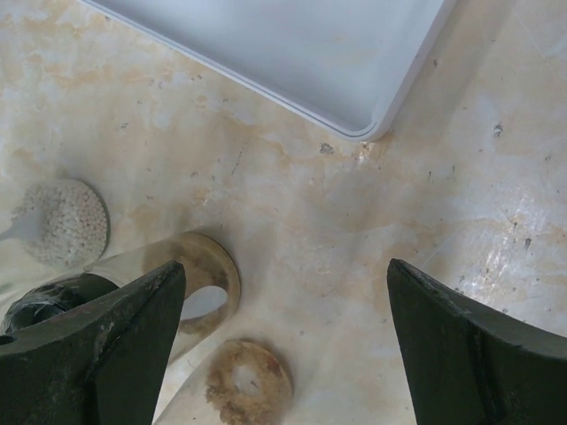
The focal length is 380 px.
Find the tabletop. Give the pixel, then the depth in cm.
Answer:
(540, 177), 17.6 cm

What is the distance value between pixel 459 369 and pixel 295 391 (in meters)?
0.179

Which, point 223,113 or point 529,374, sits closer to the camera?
point 529,374

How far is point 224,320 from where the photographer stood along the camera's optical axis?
0.239 metres

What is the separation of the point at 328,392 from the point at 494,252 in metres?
0.129

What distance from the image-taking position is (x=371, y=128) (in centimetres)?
16.2

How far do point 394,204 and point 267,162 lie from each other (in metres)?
0.076

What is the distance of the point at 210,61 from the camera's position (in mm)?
193

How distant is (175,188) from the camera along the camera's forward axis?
249mm

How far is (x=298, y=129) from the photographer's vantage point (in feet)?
0.704

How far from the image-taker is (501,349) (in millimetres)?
69

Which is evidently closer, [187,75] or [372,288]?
[372,288]

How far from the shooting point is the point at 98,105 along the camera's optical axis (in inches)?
10.26

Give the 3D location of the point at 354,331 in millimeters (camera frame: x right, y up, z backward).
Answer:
(42, -69, -221)

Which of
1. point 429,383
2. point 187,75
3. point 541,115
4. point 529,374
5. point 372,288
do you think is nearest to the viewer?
point 529,374

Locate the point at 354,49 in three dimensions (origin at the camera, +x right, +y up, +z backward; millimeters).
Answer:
(37, 84, -195)

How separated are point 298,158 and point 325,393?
14.5cm

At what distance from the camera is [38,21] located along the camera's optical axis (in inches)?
10.54
